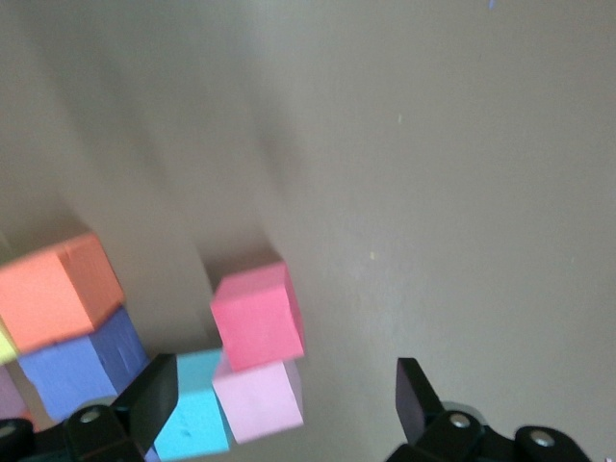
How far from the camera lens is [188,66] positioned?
0.29 m

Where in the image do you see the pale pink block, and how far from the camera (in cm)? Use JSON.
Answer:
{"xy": [257, 399], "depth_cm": 28.7}

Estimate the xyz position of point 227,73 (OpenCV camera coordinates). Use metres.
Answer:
(-0.066, -0.129, 0.296)

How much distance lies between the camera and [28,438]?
0.10m

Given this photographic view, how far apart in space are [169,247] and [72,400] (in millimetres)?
138

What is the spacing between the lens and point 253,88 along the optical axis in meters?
0.30

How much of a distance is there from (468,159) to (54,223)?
0.36 m

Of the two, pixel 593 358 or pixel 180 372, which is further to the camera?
pixel 593 358

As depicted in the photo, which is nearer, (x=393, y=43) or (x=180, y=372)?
(x=393, y=43)

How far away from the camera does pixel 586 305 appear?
0.36 metres

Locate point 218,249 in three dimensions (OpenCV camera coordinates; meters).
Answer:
(-0.081, 0.013, 0.328)

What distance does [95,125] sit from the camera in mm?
298

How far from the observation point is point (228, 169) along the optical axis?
12.33 inches

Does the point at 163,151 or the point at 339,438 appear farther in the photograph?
the point at 339,438

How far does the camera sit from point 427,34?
0.30 meters

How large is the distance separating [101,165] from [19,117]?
6.9 cm

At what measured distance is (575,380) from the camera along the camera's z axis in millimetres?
382

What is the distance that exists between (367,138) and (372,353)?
20.3cm
